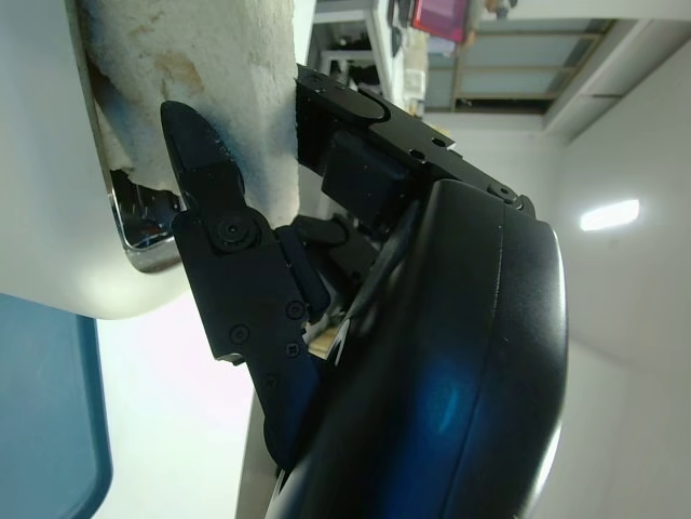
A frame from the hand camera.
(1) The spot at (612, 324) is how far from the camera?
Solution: roughly 3.178 m
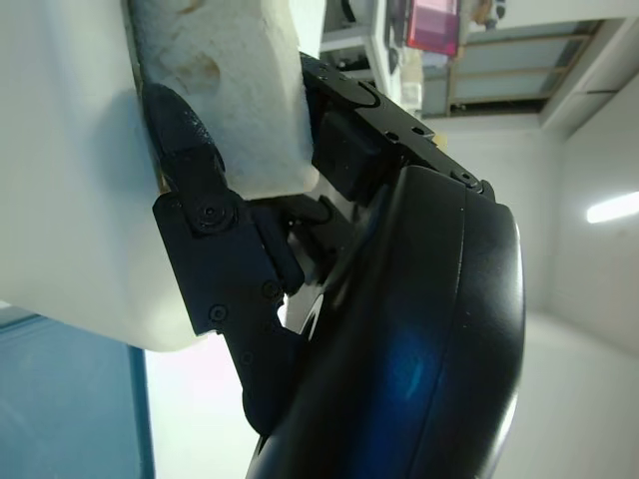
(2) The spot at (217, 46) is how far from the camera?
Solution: roughly 0.091 m
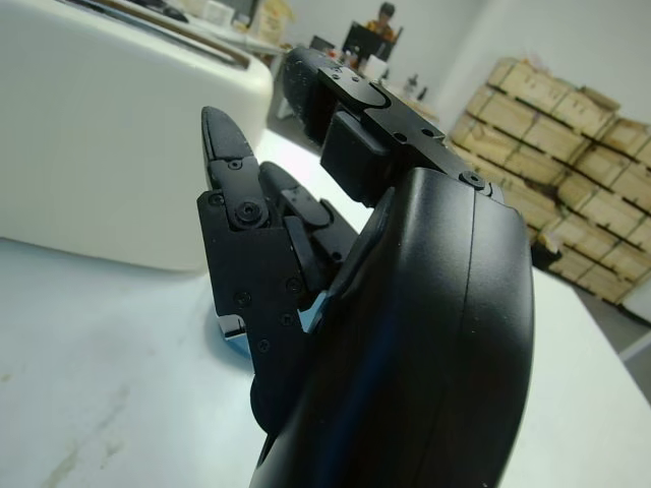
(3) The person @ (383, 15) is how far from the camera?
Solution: roughly 3.462 m
